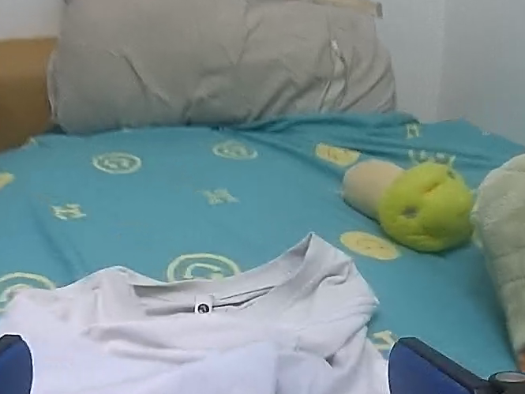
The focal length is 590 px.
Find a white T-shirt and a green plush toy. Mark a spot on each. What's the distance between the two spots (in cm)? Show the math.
White T-shirt: pixel (247, 388), depth: about 33.9 cm
Green plush toy: pixel (423, 205), depth: about 66.5 cm
Offset across the image: about 24.9 cm
Depth offset = 66.5 - 33.9 = 32.6 cm
Distance = sqrt(offset across the image^2 + depth offset^2) = sqrt(24.9^2 + 32.6^2) = 41.0 cm
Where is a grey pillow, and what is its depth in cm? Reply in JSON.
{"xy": [147, 49], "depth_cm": 106.5}
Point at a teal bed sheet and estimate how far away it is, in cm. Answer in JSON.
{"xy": [186, 202], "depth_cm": 78.1}
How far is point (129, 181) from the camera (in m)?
0.850
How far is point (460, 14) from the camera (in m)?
1.355
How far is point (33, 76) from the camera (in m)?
1.095
